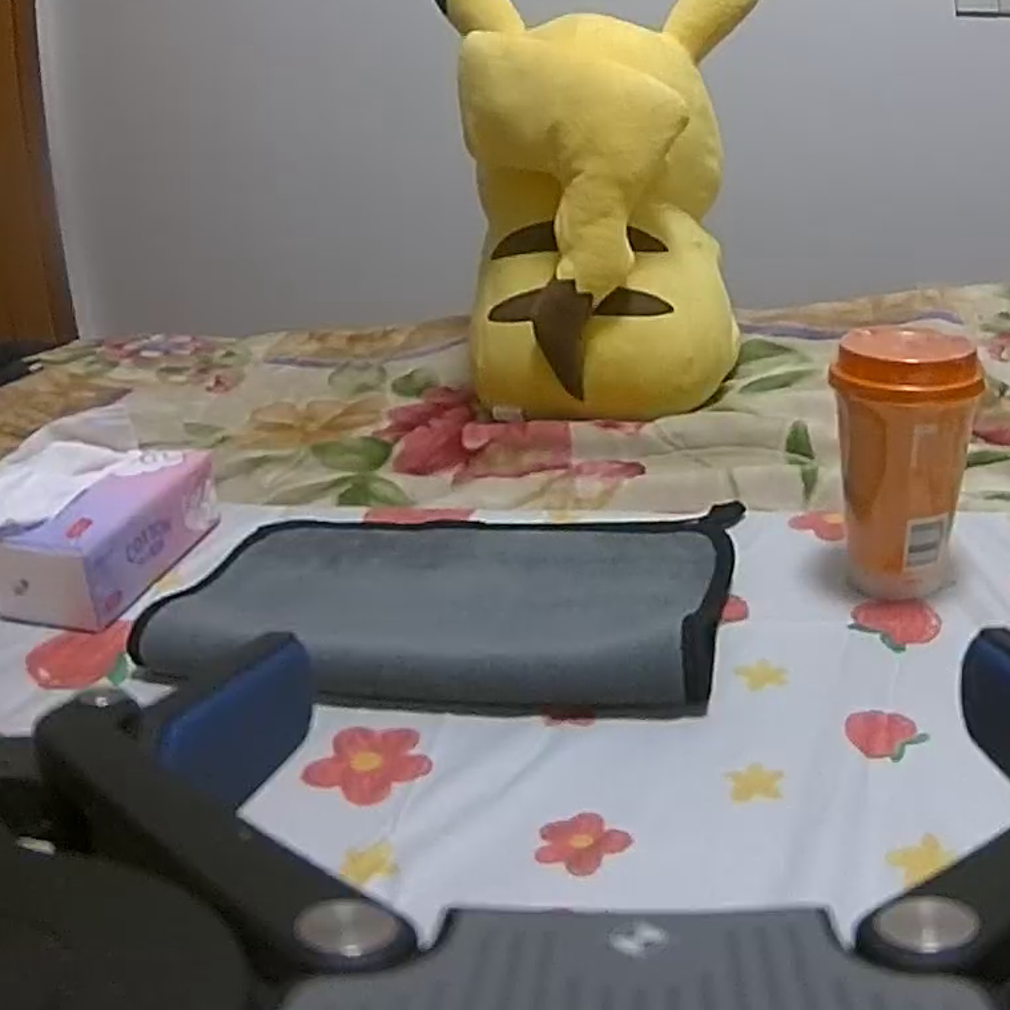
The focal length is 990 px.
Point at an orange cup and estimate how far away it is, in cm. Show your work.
Position in the image: (906, 383)
Edge pixels: (841, 452), (963, 474)
Size in the image = sqrt((963 - 841)**2 + (474 - 452)**2) = 124 px
Physical size ~ 6.5 cm
Depth = focal length * physical size / size in the image = 990 * 6.5 / 124 = 51.9 cm
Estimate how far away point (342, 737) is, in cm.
41.6
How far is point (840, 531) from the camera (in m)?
0.597
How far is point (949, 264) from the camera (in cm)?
181.5
